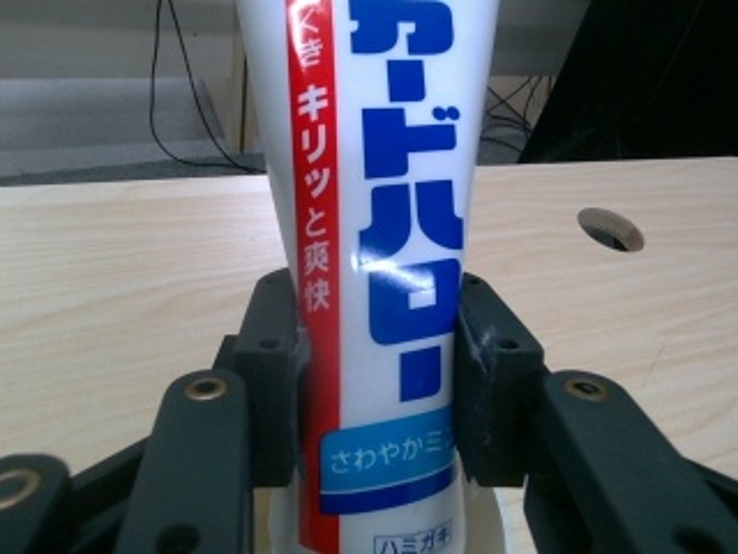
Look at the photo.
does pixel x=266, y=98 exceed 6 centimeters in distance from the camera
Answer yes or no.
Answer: Yes.
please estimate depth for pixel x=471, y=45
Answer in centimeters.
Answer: Approx. 8.5 centimeters.
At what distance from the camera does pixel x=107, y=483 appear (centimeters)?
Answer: Approx. 6.3 centimeters.
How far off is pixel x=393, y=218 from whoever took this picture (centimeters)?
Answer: Approx. 8.3 centimeters.
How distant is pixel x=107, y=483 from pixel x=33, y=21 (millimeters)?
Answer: Approx. 1295 millimeters.
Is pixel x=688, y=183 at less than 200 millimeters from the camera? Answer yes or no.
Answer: No.
